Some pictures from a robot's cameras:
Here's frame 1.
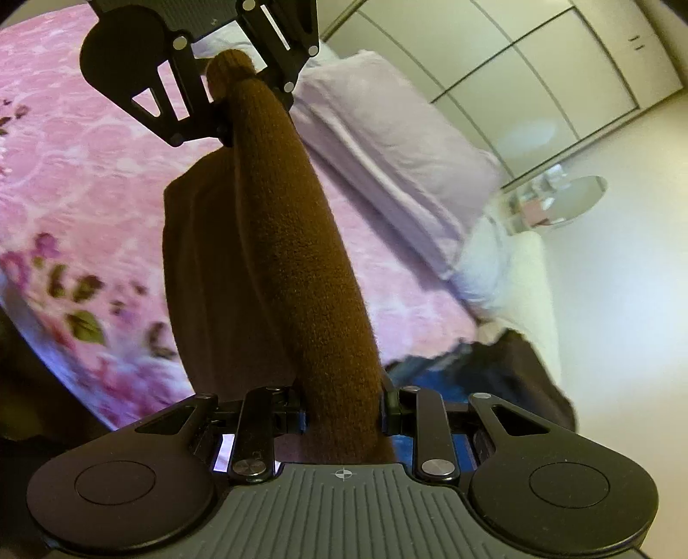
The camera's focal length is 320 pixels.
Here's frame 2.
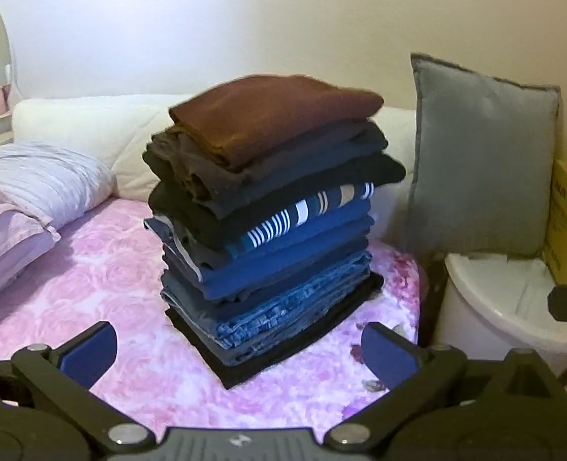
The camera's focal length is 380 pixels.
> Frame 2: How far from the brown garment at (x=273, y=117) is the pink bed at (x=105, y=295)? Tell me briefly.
Best guess: 20.5 inches.
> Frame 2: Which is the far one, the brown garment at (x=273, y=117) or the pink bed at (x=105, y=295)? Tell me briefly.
I think the pink bed.
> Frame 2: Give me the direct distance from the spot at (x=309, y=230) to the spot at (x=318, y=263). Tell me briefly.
My estimate is 2.9 inches.
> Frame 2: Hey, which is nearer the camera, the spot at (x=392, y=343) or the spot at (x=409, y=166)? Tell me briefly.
The spot at (x=392, y=343) is closer.
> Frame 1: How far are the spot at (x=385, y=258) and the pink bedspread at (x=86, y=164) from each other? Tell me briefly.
Looks like 30.7 inches.
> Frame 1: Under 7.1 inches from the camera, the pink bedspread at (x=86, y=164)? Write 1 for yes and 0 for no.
0
